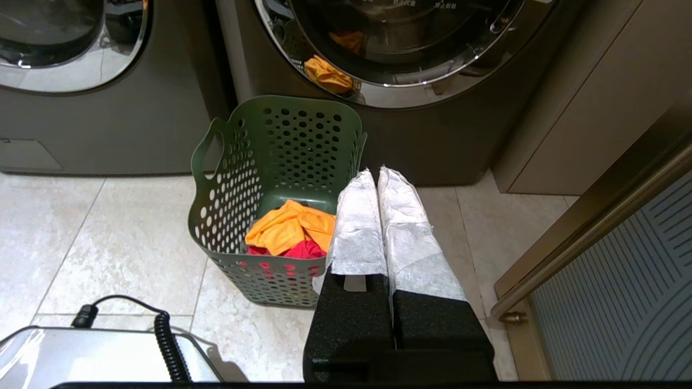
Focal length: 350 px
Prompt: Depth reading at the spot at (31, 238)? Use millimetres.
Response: Approximately 874 mm.

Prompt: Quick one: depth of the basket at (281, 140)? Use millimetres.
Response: Approximately 866 mm.

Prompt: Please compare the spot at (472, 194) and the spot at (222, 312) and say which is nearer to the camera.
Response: The spot at (222, 312).

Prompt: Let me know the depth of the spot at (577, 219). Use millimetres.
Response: Approximately 598 mm.

